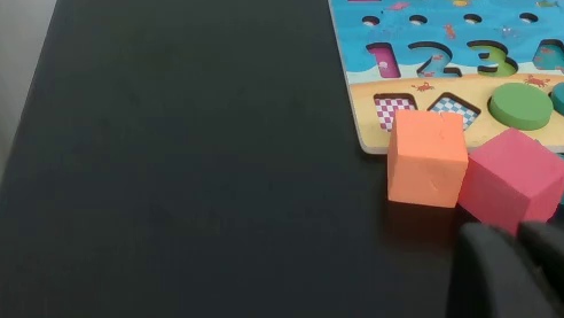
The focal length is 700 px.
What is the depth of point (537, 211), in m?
0.29
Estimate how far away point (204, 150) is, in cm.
32.8
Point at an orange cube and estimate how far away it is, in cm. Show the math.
Location: (428, 153)
Endpoints: (424, 203), (430, 111)
Size in the image = √((430 - 424)² + (203 - 111)²) = 92 px
Physical size ≈ 4.1 cm
Depth = focal length × physical size / size in the image = 700 × 4.1 / 92 = 31.2 cm
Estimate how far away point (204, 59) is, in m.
0.38
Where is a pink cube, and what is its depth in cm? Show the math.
Location: (515, 181)
Endpoints: (469, 161), (559, 203)
Size in the image = √((559 - 469)² + (203 - 161)²) = 99 px
Physical size ≈ 4.2 cm
Depth = focal length × physical size / size in the image = 700 × 4.2 / 99 = 29.7 cm
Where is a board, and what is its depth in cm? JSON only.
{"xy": [423, 44], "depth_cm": 39.4}
